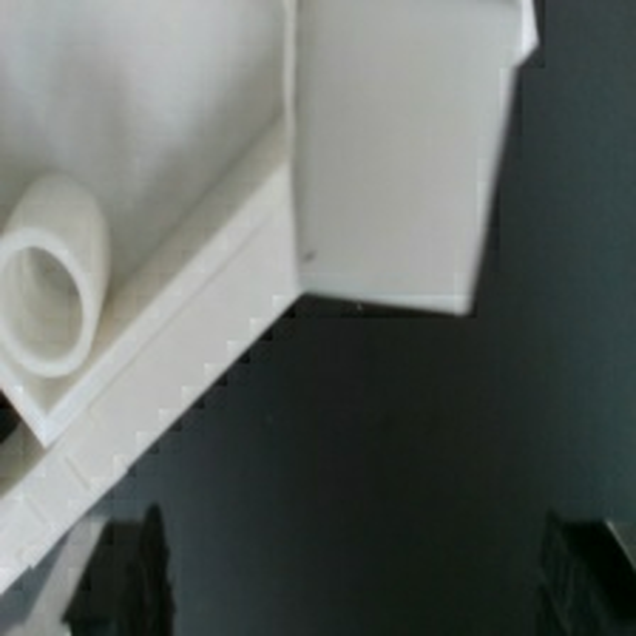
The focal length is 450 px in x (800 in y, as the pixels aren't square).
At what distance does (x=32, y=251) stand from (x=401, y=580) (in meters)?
0.213

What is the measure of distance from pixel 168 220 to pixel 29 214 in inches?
1.80

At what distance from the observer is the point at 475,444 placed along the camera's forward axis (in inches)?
9.57

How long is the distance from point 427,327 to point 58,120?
0.160 m

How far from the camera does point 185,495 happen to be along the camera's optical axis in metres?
0.226

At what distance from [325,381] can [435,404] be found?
0.059m

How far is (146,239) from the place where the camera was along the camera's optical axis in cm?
17.7

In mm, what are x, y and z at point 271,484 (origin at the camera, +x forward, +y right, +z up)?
(232, -27, -50)

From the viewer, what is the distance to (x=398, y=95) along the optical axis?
0.223 ft

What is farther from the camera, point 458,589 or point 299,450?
point 458,589

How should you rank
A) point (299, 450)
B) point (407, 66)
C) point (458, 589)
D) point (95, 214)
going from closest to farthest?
point (407, 66)
point (95, 214)
point (299, 450)
point (458, 589)

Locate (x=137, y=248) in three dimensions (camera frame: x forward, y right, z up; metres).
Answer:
(0.178, -0.073, 0.014)

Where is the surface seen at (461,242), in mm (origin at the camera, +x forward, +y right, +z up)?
(76, 24, 7)

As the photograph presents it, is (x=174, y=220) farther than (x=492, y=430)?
No

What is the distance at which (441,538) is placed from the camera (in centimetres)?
26.3

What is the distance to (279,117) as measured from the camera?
168 millimetres

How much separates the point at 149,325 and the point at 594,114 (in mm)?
187

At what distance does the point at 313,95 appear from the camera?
0.219 feet

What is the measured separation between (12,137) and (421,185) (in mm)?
154

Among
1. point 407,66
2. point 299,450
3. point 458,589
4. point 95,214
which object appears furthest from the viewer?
point 458,589

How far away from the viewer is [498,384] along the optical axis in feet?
0.762

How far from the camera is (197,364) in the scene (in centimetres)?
16.8

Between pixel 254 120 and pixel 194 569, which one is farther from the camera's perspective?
pixel 194 569
